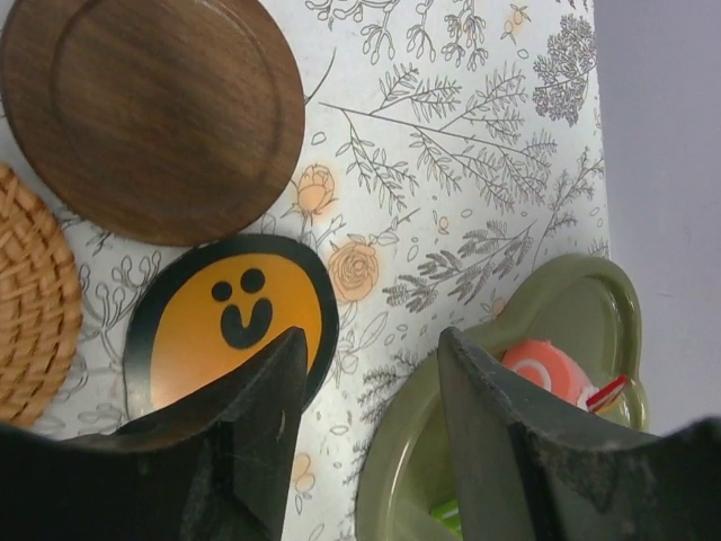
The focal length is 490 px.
quick check: pixel (661, 503) or pixel (696, 183) closer to cam? Tell me briefly.
Depth-wise, of pixel (661, 503) and pixel (696, 183), the nearer is pixel (661, 503).
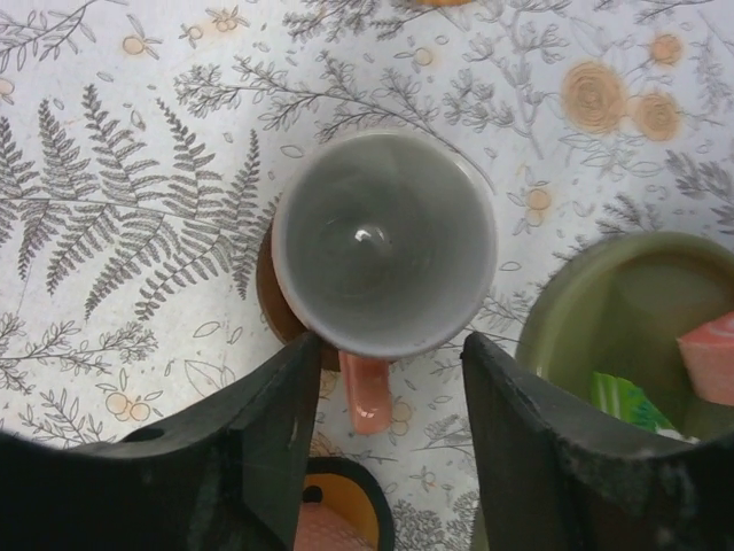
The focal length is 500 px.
quick check: pixel (452, 241) or pixel (45, 326) closer to cam? Tell me briefly.
Depth-wise, of pixel (452, 241) and pixel (45, 326), the nearer is pixel (452, 241).
